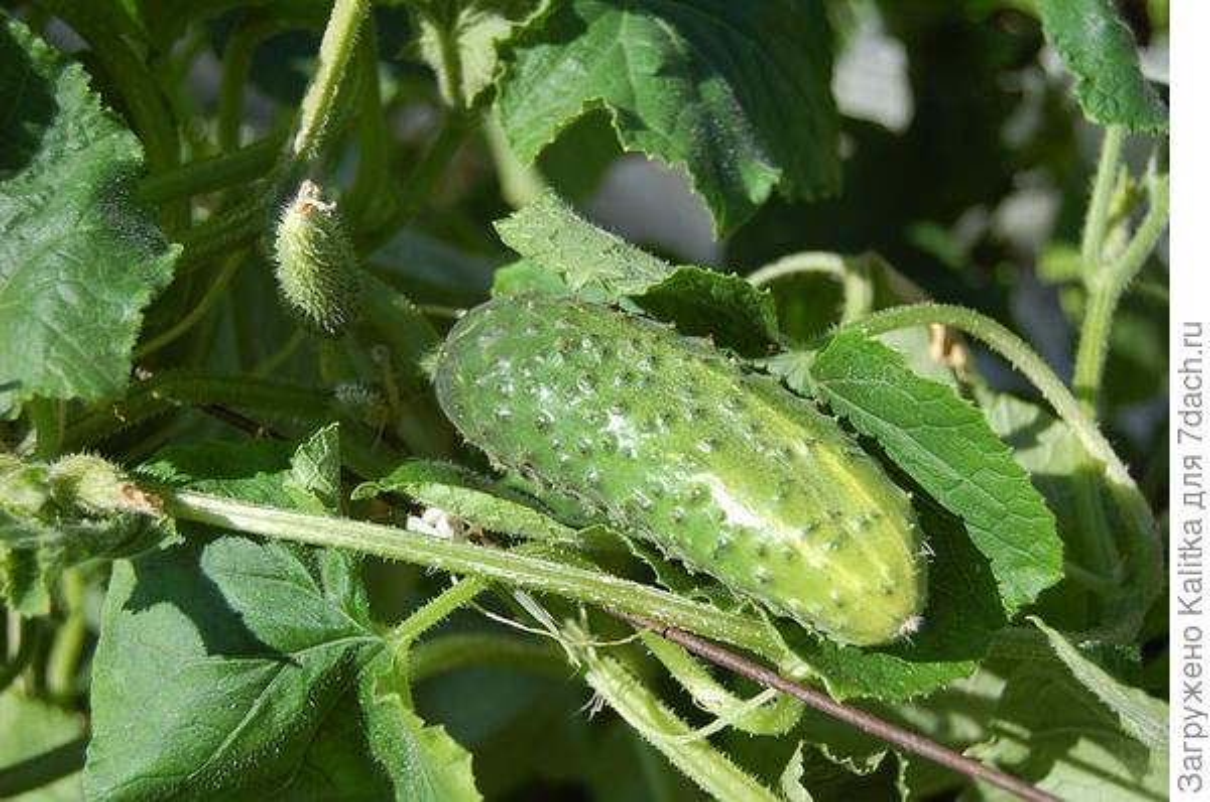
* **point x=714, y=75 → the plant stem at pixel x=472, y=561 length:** 5.4 inches
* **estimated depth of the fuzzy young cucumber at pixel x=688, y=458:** 19.1 inches
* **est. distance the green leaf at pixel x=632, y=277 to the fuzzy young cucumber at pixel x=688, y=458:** 1.9 inches
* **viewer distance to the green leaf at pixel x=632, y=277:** 20.4 inches
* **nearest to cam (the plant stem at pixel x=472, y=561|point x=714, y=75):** the plant stem at pixel x=472, y=561
